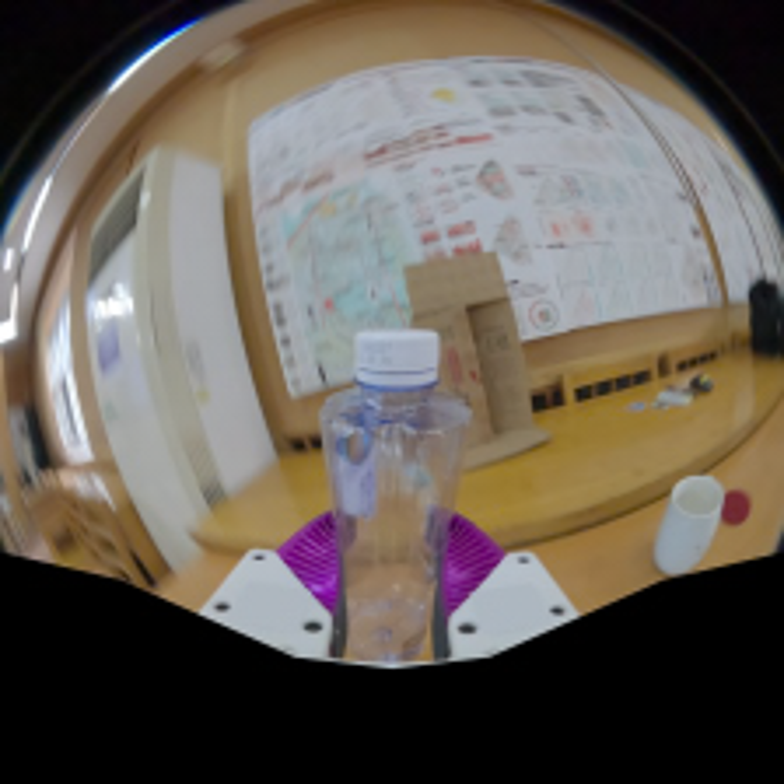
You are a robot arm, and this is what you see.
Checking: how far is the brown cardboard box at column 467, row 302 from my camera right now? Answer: 0.596 m.
